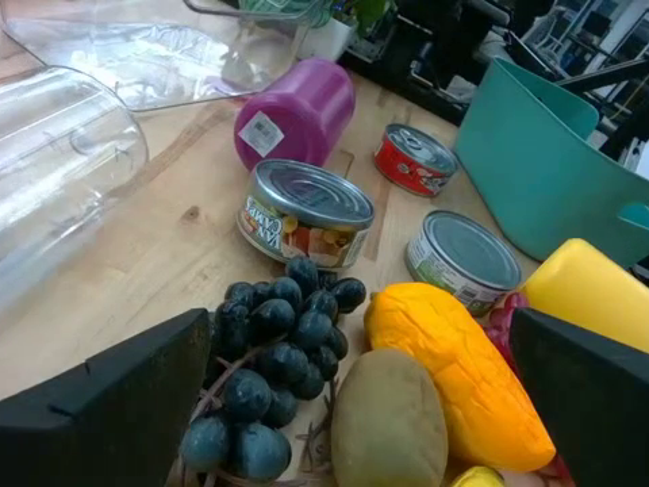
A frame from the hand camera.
(1) Do you think the spot at x=611, y=121 or the spot at x=469, y=392 is closer to the camera?
Solution: spot at x=469, y=392
(2) Is it the spot at x=625, y=426 or the spot at x=102, y=152 that's farther from the camera?
Solution: spot at x=102, y=152
(3) Judging by depth only, is the spot at x=233, y=233 nearer to the viewer than the spot at x=150, y=286?
Solution: no
